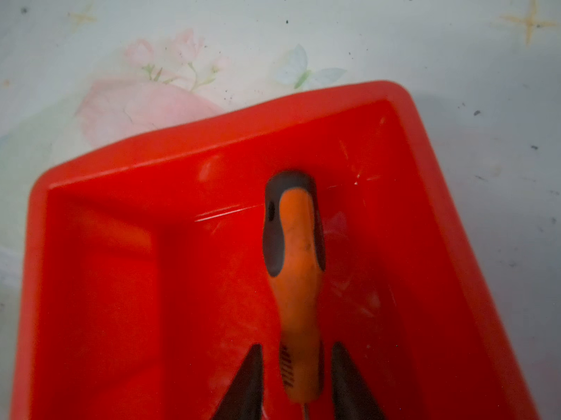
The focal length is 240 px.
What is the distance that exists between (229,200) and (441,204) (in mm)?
91

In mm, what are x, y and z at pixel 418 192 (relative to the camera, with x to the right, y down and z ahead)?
(45, -5, 74)

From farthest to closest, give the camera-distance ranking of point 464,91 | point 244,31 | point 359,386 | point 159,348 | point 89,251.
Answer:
point 244,31
point 464,91
point 159,348
point 89,251
point 359,386

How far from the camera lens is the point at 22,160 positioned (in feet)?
0.571

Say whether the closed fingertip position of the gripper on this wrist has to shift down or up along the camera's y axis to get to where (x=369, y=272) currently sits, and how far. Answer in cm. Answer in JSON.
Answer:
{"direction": "up", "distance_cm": 2.2}

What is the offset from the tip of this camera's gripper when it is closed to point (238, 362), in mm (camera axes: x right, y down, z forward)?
(-23, 18, 20)

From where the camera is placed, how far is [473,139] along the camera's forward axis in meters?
0.132

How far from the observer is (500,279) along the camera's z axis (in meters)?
0.111

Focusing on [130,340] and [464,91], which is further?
[464,91]

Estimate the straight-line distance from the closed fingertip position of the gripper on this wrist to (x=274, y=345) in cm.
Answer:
2.2

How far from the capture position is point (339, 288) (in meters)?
0.117

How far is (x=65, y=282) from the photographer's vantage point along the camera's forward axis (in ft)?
0.279

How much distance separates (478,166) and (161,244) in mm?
181

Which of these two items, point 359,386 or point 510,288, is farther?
point 510,288

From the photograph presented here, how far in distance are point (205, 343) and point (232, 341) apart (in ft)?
0.046

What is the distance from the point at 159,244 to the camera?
132 mm

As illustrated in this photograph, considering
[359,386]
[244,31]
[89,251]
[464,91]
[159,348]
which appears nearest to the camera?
[359,386]

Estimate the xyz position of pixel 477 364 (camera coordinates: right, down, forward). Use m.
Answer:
(0.055, 0.040, 0.063)

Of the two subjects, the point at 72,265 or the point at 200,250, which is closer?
the point at 72,265

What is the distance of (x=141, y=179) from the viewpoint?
0.095 meters

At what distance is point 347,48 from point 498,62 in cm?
9.5

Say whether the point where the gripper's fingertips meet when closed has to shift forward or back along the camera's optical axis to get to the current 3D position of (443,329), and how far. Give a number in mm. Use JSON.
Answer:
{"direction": "back", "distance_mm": 18}

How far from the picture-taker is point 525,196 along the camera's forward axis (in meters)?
0.120

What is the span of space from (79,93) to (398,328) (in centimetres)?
25.9

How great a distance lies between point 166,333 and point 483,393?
0.128m

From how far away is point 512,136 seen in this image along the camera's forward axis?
13.0 cm

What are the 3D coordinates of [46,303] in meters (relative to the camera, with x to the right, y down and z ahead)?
(-0.075, 0.028, 0.078)
